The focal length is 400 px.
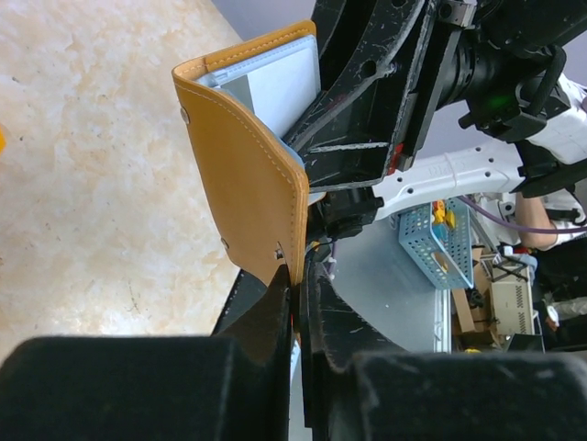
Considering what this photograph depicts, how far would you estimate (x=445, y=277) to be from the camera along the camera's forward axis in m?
0.896

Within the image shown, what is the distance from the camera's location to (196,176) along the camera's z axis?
0.500m

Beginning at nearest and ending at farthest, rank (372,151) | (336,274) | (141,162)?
1. (372,151)
2. (141,162)
3. (336,274)

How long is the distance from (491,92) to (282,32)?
191 mm

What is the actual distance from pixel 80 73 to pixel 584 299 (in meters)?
4.552

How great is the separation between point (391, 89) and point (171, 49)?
435mm

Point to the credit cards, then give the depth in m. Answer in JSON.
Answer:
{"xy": [279, 81], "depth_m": 0.172}

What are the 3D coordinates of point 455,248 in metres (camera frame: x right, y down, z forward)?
(0.413, 0.071, 0.999)

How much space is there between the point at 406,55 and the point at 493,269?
3.248 m

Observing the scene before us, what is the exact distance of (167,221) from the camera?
17.55 inches

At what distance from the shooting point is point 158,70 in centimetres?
50.9

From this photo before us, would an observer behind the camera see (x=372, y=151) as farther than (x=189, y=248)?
No

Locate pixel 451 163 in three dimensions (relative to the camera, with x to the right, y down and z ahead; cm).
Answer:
(20.4, -7.4, 50.4)

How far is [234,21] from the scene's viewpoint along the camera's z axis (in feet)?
2.267

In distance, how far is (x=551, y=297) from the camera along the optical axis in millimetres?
3866

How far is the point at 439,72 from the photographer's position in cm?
19.9

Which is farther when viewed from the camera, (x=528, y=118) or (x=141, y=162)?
(x=141, y=162)

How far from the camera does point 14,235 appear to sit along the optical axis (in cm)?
32.8
